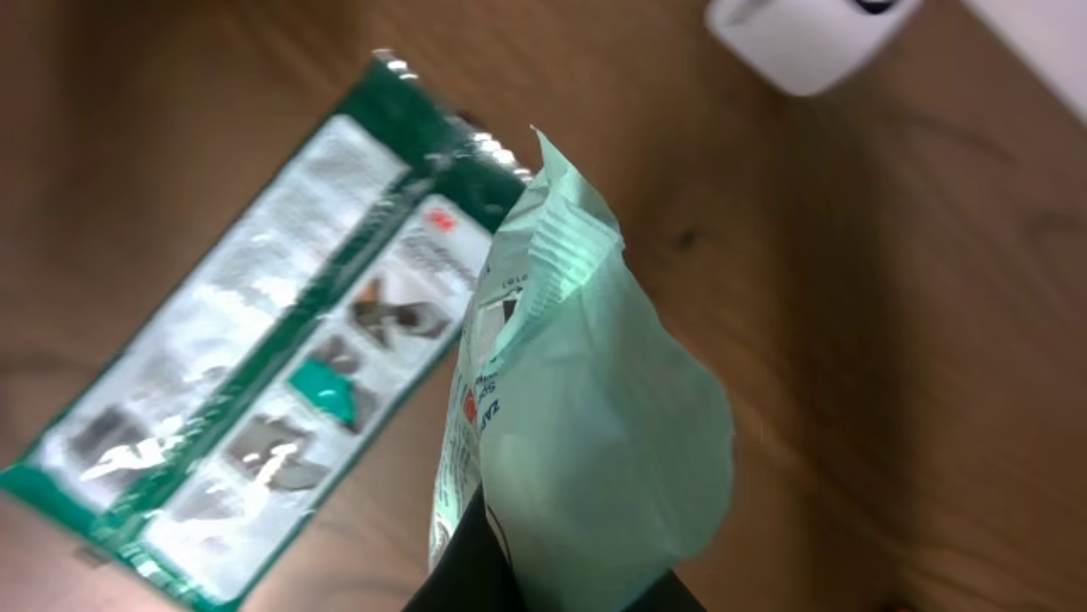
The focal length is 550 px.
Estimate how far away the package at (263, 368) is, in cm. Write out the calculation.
Actual span ≈ 31.0 cm
Edge pixels: (106, 555), (468, 126)
Span in the image = √((468 - 106)² + (555 - 126)²) = 561 px
Depth = focal length · actual span / span in the image = 550 · 31.0 / 561 = 30.4 cm
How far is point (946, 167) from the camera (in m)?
0.387
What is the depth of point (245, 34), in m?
0.309
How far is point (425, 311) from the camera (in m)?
0.320
